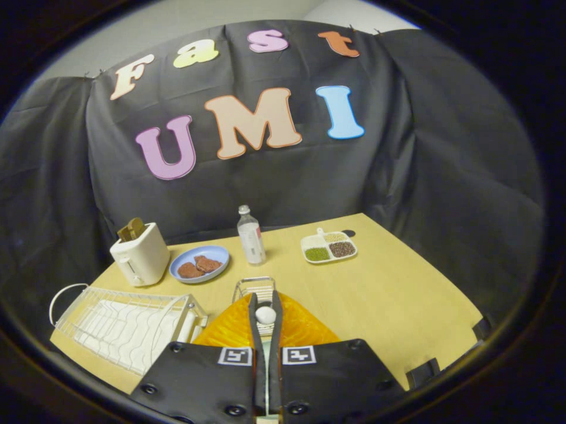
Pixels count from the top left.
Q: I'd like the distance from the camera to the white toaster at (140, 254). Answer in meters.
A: 0.445 m.
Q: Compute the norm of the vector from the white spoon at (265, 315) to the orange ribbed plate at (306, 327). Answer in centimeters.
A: 3.1 cm.
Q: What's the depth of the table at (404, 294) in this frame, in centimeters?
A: 32.6 cm.
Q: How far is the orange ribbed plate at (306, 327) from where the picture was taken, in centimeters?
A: 8.9 cm.
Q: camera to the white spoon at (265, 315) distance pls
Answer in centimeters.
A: 10.7 cm.
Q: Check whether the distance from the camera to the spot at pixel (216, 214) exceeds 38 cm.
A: Yes.
